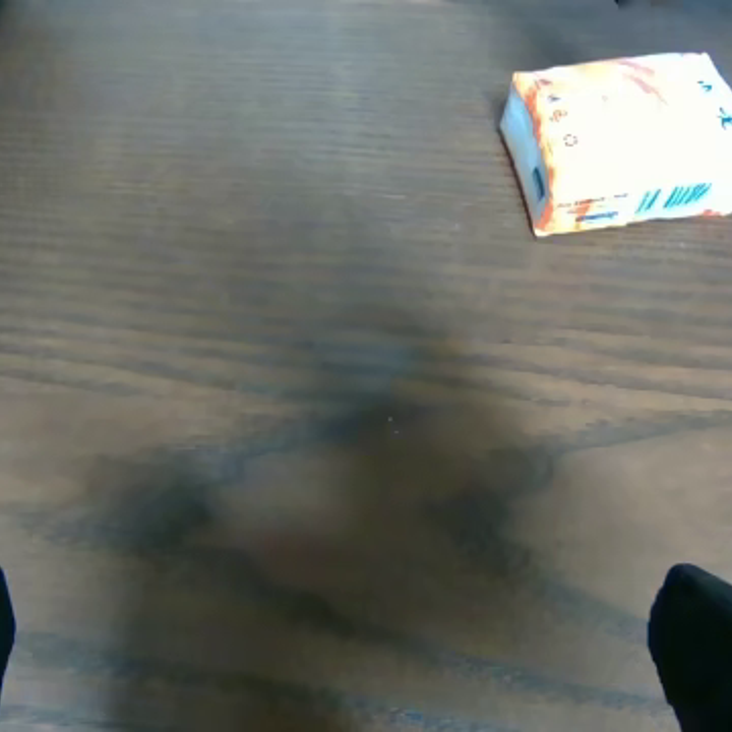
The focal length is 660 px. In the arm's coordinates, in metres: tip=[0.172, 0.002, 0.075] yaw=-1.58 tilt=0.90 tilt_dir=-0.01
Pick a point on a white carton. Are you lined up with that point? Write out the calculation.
White carton: pixel (635, 145)
Spot straight below the gripper: (323, 635)
Offset right in the picture ≈ 0.097 m
Offset up in the picture ≈ 0.143 m
Picture right, in the arm's axes = (cos(yaw), sin(yaw)) = (cos(-1.58), sin(-1.58)) = (-0.009, -1.000)
Picture up, in the arm's axes = (-sin(yaw), cos(yaw)) = (1.000, -0.009)
Move = offset right · picture right + offset up · picture up = 0.097 · (-0.009, -1.000) + 0.143 · (1.000, -0.009) = (0.142, -0.098) m
New position = tip + move = (0.172, 0.002) + (0.142, -0.098) = (0.314, -0.096) m
Distance to move = √(0.142² + (-0.098)²) = 0.173 m
Lined up (within 0.02 m)? 0.173 ≥ 0.02, so no
